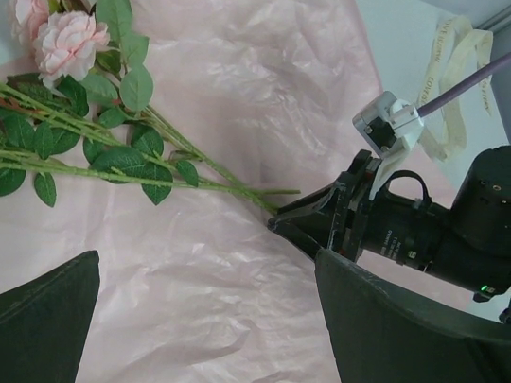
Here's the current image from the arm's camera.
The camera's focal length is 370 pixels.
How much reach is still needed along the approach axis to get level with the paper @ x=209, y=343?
Something like 4.4 centimetres.
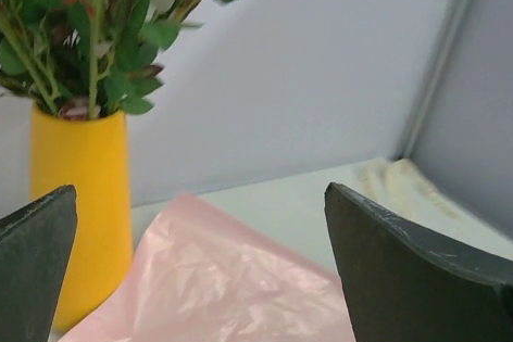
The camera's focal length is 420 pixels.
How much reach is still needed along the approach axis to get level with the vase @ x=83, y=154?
Something like 15.6 centimetres.
